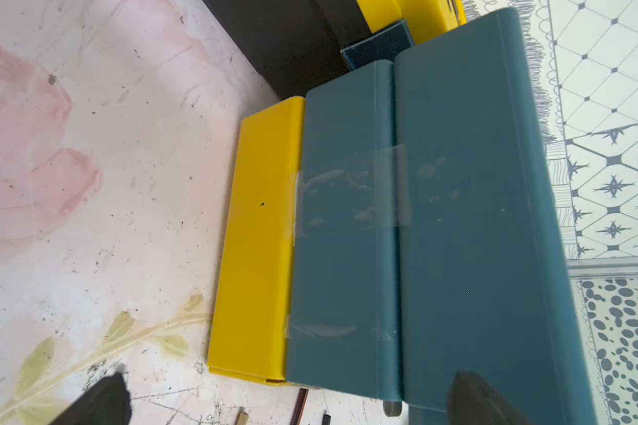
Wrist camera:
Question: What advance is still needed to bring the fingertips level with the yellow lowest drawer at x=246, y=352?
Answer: 10.4 centimeters.

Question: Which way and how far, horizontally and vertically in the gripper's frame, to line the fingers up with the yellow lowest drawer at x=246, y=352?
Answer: 2.9 centimeters to the left, 10.5 centimeters down.

